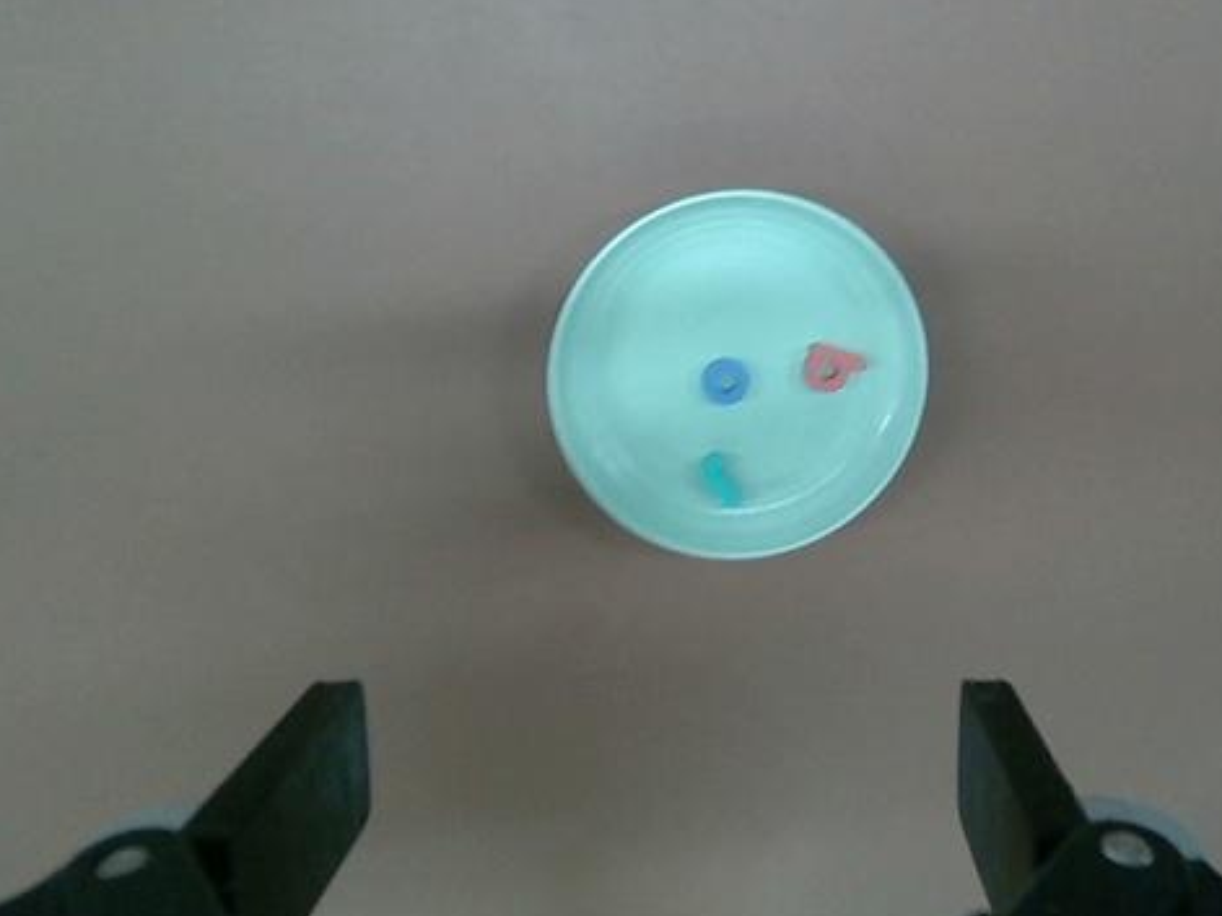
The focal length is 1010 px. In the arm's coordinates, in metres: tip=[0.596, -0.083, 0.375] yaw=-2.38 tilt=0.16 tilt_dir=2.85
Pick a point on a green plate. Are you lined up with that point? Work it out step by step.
Green plate: at (644, 299)
Where the gripper would land: (652, 281)
Offset right in the picture ~ -0.004 m
Offset up in the picture ~ -0.010 m
Picture right, in the arm's axes = (cos(yaw), sin(yaw)) = (cos(-2.38), sin(-2.38)) = (-0.724, -0.690)
Picture up, in the arm's axes = (-sin(yaw), cos(yaw)) = (0.690, -0.724)
Move = offset right * picture right + offset up * picture up = -0.004 * (-0.724, -0.690) + (-0.010) * (0.690, -0.724) = (-0.004, 0.010) m
Goal = tip + move = (0.596, -0.083) + (-0.004, 0.010) = (0.592, -0.073) m
Distance to move = sqrt((-0.004)**2 + 0.010**2) = 0.011 m
Lined up (within 0.02 m)? 0.011 < 0.02, so yes
